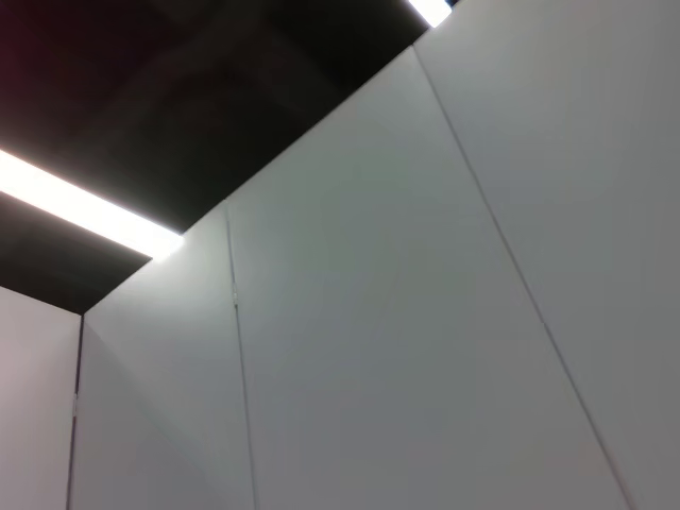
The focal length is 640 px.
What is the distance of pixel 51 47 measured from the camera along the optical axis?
210.5 centimetres

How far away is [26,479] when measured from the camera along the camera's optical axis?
1011mm

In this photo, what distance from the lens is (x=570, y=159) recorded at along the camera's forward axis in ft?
2.146

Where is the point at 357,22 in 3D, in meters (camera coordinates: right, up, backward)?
(0.037, 0.839, -2.324)

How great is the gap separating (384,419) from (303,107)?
6.464ft

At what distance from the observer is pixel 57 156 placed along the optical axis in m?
2.398

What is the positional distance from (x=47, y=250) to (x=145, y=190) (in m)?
0.592

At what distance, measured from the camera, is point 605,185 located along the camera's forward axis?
2.029 ft

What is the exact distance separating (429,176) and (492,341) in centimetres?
23.0

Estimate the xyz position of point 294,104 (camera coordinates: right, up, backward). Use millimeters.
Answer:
(-202, 586, -2486)

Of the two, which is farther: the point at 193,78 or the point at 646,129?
the point at 193,78

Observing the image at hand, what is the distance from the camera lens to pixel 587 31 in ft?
2.290

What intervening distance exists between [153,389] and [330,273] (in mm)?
381

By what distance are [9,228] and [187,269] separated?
6.503 ft

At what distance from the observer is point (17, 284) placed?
9.575ft

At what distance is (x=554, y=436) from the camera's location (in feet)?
1.864

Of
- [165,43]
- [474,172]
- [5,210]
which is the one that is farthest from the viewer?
[5,210]

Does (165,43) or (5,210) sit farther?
(5,210)

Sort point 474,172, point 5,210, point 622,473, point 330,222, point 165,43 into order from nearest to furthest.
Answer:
point 622,473 < point 474,172 < point 330,222 < point 165,43 < point 5,210

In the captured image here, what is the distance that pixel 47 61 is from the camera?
213.3 cm

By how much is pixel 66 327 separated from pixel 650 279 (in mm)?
1041

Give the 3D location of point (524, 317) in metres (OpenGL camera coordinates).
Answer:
(0.172, -0.059, -0.626)
